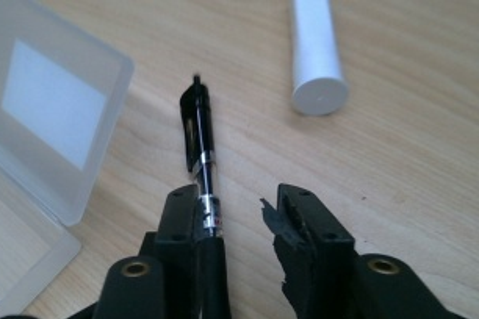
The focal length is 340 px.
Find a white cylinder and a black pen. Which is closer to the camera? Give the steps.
White cylinder: at (318, 83), depth ≈ 16.2 cm
Black pen: at (213, 308), depth ≈ 12.7 cm
Comparison: 12.7 < 16.2
Answer: black pen
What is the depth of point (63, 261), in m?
0.152
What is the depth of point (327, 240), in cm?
7.2
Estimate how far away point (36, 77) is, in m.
0.139
